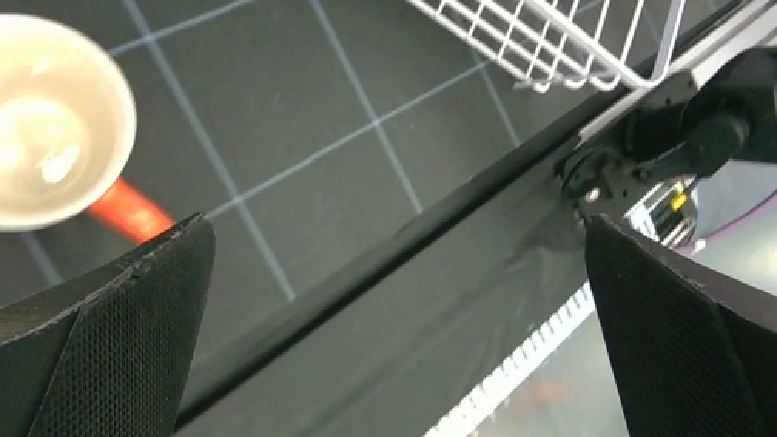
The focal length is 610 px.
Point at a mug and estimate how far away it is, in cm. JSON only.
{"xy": [26, 107], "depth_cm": 30.9}
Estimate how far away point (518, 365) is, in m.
0.450
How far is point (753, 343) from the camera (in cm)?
7.9
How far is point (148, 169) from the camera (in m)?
0.345
